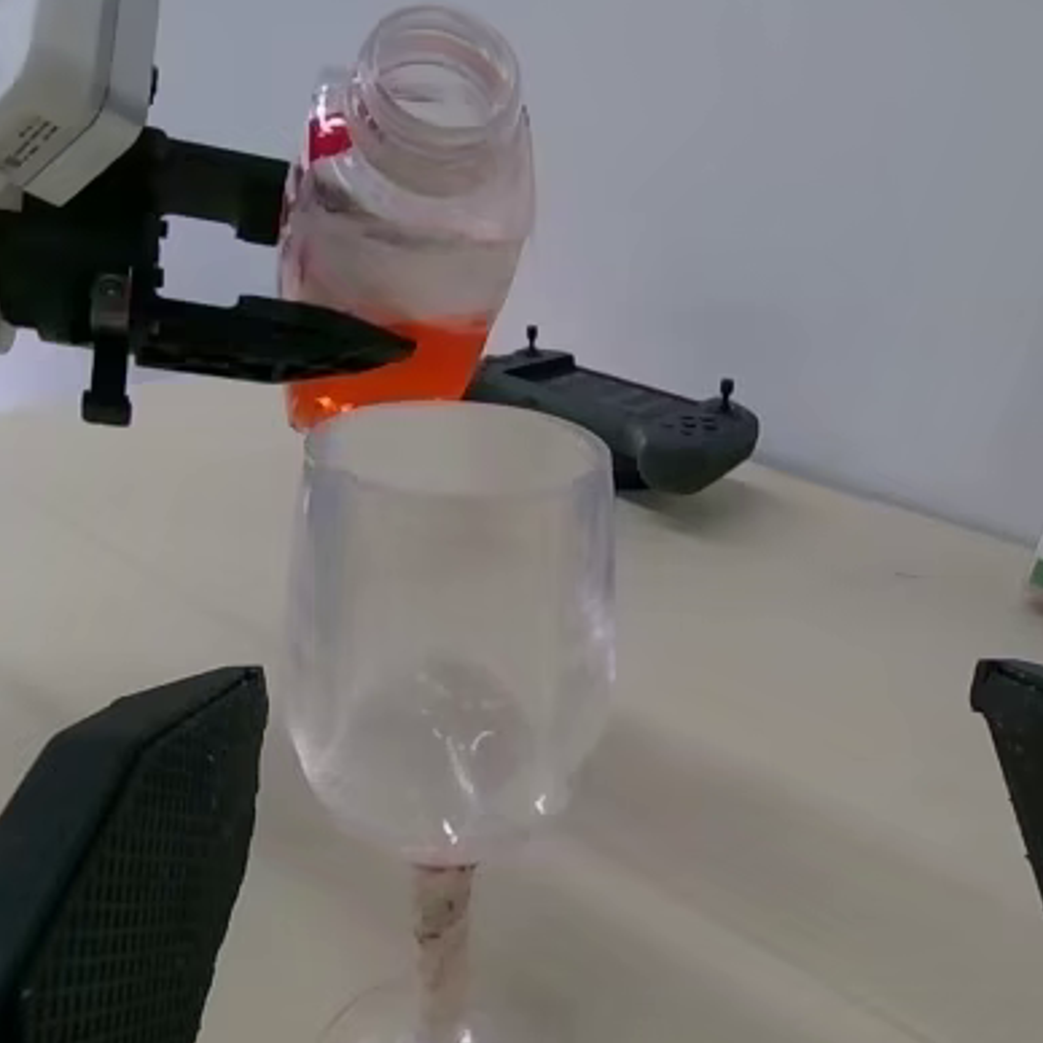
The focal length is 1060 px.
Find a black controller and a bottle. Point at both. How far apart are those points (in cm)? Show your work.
Black controller: at (676, 444), depth ≈ 57.0 cm
Bottle: at (412, 184), depth ≈ 24.7 cm
Gap in the image plane ≈ 11.0 cm
Depth gap = 57.0 - 24.7 = 32.3 cm
Distance = sqrt(gap in the image plane^2 + depth gap^2) = sqrt(11.0^2 + 32.3^2) = 34.1 cm
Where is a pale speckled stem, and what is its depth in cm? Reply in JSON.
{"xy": [442, 888], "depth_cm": 22.8}
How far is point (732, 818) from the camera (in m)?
0.365
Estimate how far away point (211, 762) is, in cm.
8.7
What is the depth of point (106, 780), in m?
0.071
